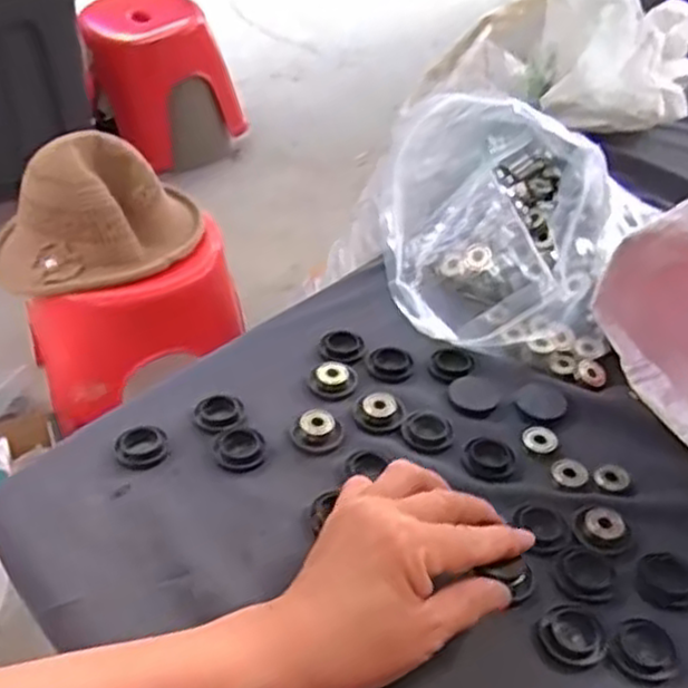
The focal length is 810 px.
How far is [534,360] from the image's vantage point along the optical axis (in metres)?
0.58

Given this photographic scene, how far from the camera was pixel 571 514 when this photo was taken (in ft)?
1.56

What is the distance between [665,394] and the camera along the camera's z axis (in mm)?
465

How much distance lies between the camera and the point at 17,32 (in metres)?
1.42

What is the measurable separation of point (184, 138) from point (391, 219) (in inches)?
56.39

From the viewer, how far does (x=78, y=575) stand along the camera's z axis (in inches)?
17.03

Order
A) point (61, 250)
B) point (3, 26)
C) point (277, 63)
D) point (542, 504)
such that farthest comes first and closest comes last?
1. point (277, 63)
2. point (3, 26)
3. point (61, 250)
4. point (542, 504)

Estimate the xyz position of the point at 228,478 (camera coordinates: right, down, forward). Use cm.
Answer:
(-7.0, 8.1, 48.7)

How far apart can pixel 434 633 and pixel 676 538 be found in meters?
0.18

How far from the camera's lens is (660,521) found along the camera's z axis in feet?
1.54

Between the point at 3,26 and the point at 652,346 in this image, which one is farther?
the point at 3,26

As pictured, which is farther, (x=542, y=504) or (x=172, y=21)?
(x=172, y=21)

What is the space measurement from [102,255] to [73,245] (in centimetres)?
3.7

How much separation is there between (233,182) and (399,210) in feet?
4.08

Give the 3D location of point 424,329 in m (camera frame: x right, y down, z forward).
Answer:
(0.058, -0.010, 0.585)

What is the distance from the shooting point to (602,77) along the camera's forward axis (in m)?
0.74

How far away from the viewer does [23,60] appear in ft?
4.82

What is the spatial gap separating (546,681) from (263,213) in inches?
57.08

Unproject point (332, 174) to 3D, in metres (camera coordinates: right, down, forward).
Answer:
(-0.024, -0.364, 1.744)

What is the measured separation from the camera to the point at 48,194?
3.272ft

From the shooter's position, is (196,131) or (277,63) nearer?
(196,131)

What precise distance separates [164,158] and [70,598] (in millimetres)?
1658

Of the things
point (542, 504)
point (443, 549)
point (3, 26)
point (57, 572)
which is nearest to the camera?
point (443, 549)
